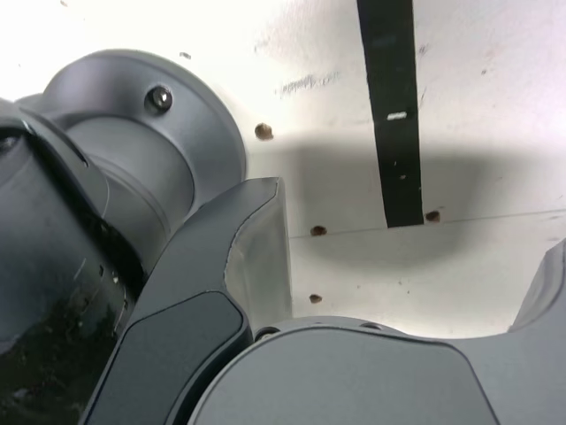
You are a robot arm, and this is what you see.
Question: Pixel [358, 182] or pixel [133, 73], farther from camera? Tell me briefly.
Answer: Farther: pixel [358, 182]

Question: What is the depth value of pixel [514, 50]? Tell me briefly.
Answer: It's about 13.3 cm away.

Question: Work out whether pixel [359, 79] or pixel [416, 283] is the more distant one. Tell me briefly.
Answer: Pixel [416, 283] sits farther back.

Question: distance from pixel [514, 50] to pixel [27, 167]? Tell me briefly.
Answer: I get 17.1 cm.

